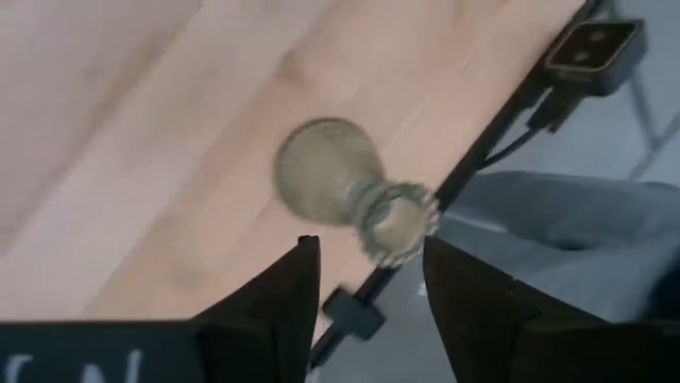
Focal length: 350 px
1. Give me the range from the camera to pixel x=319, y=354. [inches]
11.1 in.
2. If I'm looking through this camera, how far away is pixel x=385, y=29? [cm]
21.5 cm.
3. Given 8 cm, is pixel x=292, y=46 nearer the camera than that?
No.
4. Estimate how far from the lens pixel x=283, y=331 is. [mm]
63 mm.
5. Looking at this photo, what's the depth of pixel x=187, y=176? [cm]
19.5 cm.
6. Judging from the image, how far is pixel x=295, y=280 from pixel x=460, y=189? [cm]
24.0 cm.
